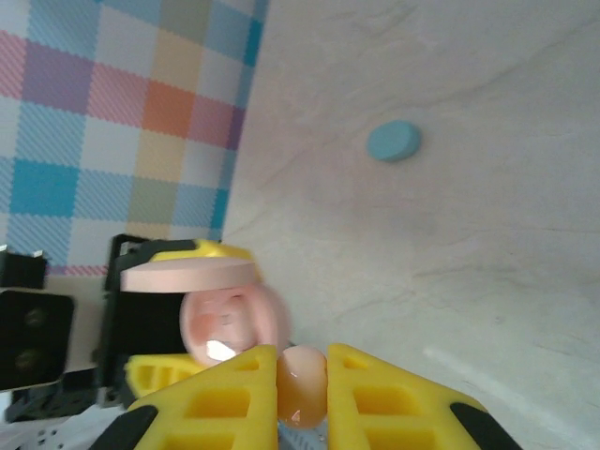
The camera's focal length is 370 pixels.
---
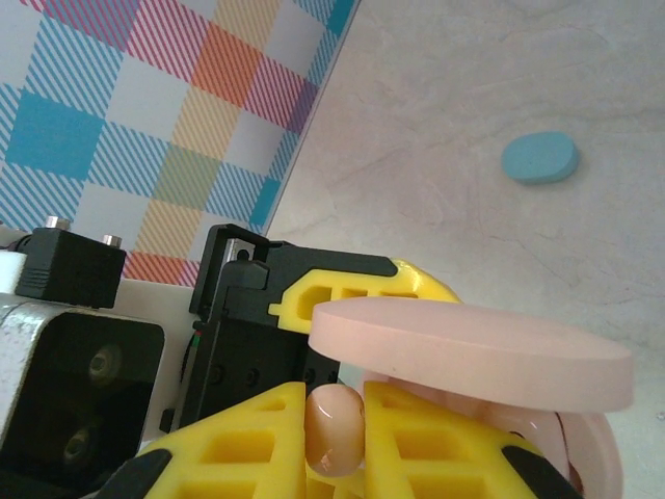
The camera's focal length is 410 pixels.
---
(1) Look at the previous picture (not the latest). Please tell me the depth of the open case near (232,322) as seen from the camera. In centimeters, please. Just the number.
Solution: 14.8
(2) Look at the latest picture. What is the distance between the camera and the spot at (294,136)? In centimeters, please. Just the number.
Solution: 70.8
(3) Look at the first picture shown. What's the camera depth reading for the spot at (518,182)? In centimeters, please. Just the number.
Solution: 32.9
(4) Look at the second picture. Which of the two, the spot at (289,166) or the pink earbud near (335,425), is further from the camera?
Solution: spot at (289,166)
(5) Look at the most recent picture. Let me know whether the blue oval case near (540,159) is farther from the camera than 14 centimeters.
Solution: yes
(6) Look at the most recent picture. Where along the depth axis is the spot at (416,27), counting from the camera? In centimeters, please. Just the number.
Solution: 50.2
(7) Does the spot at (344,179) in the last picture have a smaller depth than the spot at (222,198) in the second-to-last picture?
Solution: yes
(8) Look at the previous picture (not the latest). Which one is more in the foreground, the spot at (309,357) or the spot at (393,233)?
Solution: spot at (309,357)
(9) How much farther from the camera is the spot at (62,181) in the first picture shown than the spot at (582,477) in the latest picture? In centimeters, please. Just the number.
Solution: 50.9
